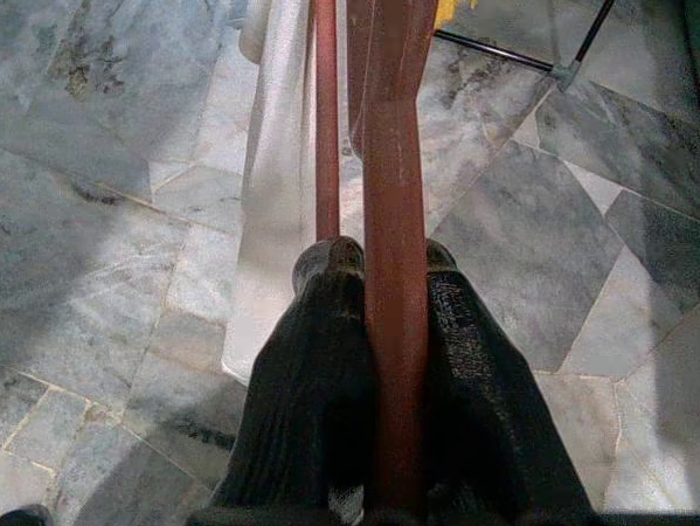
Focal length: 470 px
Q: What's the range from the camera to the surface at [373, 84]?
1) 7.4 centimetres
2) 3.7 centimetres
A: 1
Q: Is the surface at [621, 297] more than 160 centimetres from where the picture was taken?
1) No
2) Yes
A: 1
Q: Which one is less deep in the scene, the surface at [633, 269] or the surface at [657, 130]?
1) the surface at [657, 130]
2) the surface at [633, 269]
A: 2
